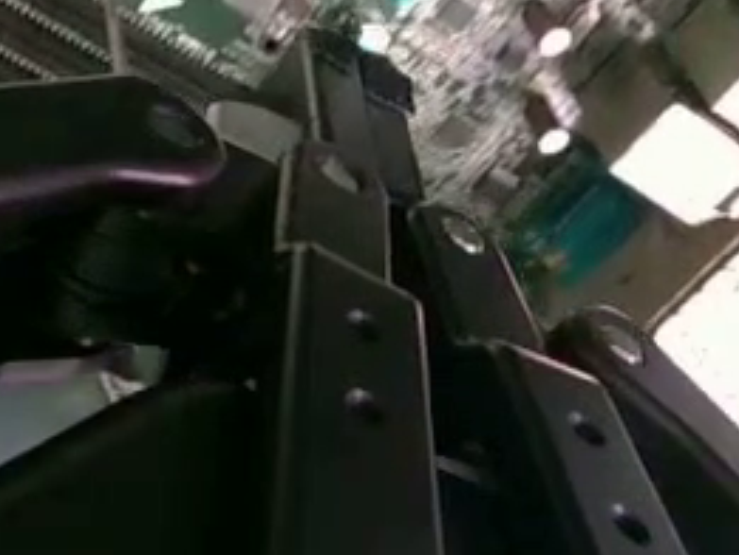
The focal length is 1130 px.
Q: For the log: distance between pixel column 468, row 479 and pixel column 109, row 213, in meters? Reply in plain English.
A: The distance separating pixel column 468, row 479 and pixel column 109, row 213 is roughly 0.041 m.
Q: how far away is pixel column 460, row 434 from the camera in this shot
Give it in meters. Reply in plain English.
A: Pixel column 460, row 434 is at a depth of 0.105 m.
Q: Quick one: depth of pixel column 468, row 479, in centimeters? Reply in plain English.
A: The depth of pixel column 468, row 479 is 9.7 cm.
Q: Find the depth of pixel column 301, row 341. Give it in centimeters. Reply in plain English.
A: The estimated depth of pixel column 301, row 341 from the camera is 8.9 cm.
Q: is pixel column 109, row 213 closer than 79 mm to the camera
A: no
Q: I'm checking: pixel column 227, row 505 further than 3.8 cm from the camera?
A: yes
